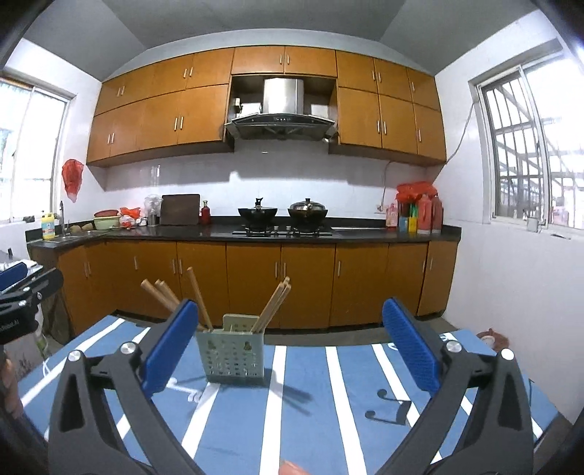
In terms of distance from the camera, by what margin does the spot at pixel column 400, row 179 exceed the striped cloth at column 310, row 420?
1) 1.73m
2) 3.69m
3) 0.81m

1

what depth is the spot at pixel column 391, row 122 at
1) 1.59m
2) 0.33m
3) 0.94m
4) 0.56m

1

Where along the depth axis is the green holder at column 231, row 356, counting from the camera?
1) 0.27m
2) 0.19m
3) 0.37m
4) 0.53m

3

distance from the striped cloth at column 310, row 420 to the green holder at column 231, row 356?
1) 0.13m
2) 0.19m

2

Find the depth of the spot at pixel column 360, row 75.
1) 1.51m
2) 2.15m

1

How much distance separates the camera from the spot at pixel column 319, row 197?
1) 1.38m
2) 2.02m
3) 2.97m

2

